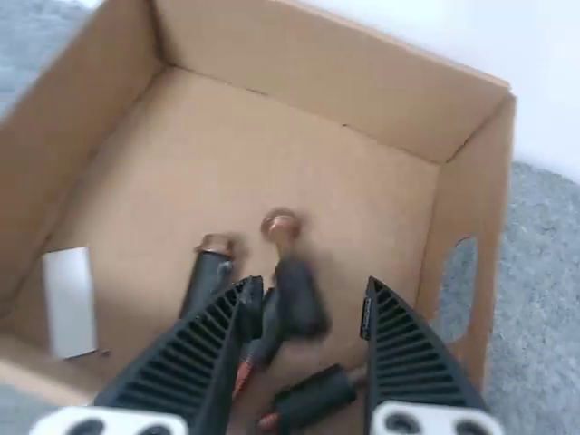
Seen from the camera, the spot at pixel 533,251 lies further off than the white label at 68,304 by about 0.048 m.
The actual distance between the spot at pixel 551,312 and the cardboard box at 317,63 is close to 0.184 m.
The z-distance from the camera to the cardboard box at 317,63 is 0.219 m.
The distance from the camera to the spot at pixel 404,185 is 0.239 m.
